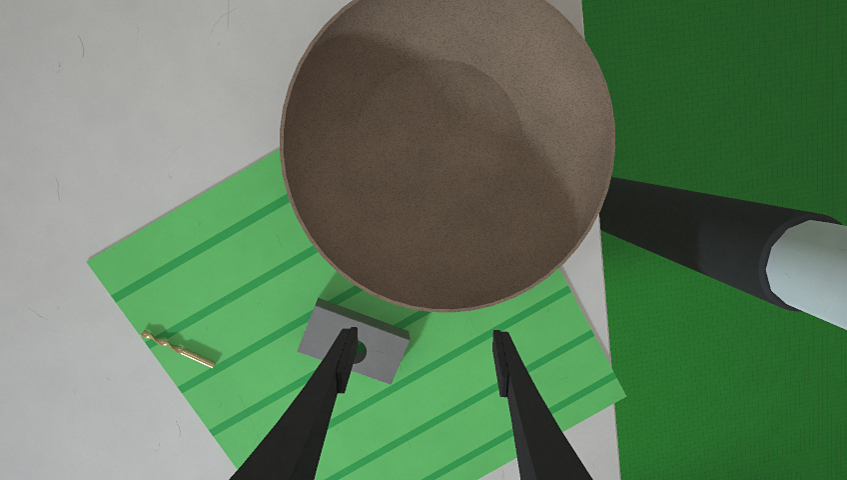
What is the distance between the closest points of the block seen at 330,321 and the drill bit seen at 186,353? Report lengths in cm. 7.5
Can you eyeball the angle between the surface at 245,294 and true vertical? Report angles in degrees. 90
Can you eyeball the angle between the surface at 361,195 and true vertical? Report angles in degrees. 58
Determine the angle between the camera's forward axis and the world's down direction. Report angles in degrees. 12
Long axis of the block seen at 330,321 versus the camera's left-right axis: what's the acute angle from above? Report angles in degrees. 23
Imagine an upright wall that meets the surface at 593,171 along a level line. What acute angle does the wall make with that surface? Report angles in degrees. 12
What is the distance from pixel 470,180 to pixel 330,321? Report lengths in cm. 16.7
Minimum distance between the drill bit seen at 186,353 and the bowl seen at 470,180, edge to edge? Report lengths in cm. 16.1
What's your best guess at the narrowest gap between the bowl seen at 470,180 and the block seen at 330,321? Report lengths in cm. 5.1
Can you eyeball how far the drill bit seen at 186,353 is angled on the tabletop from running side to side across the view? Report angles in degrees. 29
